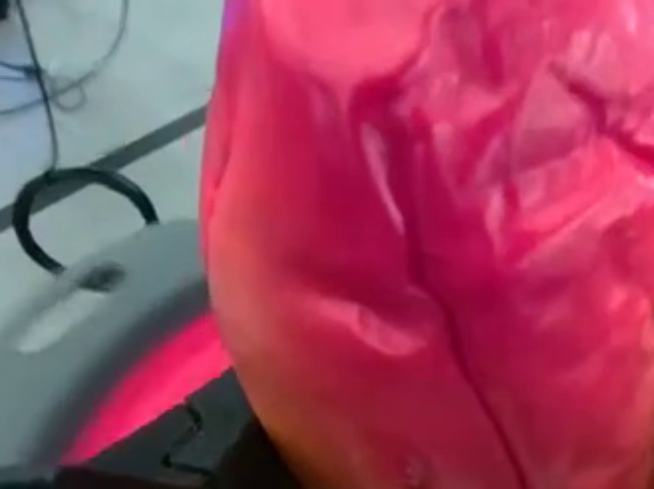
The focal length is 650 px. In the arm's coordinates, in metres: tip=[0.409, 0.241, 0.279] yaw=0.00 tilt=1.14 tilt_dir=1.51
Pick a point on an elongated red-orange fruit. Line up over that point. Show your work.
Elongated red-orange fruit: pixel (470, 209)
Going straight down, the gripper lands at: (476, 345)
Error right in the image ≈ -0.011 m
Error up in the image ≈ -0.019 m, ignoring height (the point only appears above the landing spot because of the viewpoint)
Image right, in the arm's axes = (cos(yaw), sin(yaw)) = (cos(0.00), sin(0.00)) = (1.000, 0.000)
Image up, in the arm's axes = (-sin(yaw), cos(yaw)) = (0.000, 1.000)
Move = error right × image right + error up × image up = -0.011 × (1.000, 0.000) + (-0.019) × (0.000, 1.000) = (-0.011, -0.019) m
Target = tip + move = (0.409, 0.241) + (-0.011, -0.019) = (0.398, 0.222) m
Distance to move = √((-0.011)² + (-0.019)²) = 0.022 m
Lined up before moving (within 0.02 m)? 0.022 ≥ 0.02, so no
